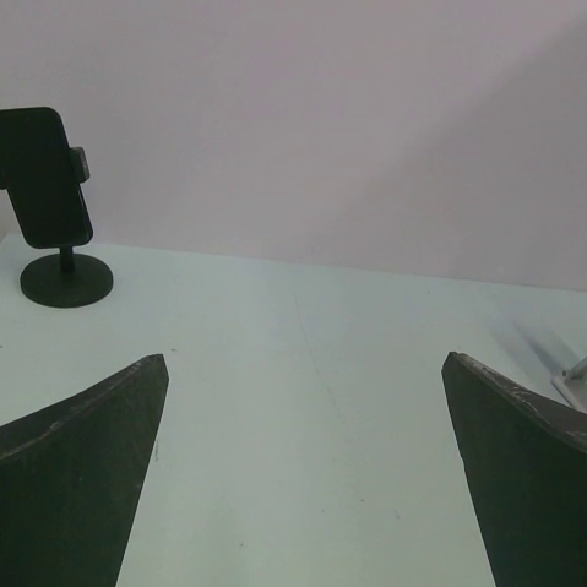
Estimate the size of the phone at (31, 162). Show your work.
Physical size: about 14.7 cm
Opposite edges: (16, 109), (56, 247)
Size in pixels = sqrt((56 - 16)^2 + (247 - 109)^2) = 144 px
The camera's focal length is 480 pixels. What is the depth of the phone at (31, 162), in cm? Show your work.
Distance = focal length * physical size / size in pixels = 480 * 14.7 / 144 = 49.0 cm
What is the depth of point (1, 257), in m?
0.65
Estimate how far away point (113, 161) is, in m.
0.67
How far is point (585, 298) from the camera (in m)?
0.95
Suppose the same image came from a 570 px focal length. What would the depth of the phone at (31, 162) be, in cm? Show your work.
Distance = focal length * physical size / size in pixels = 570 * 14.7 / 144 = 58.2 cm
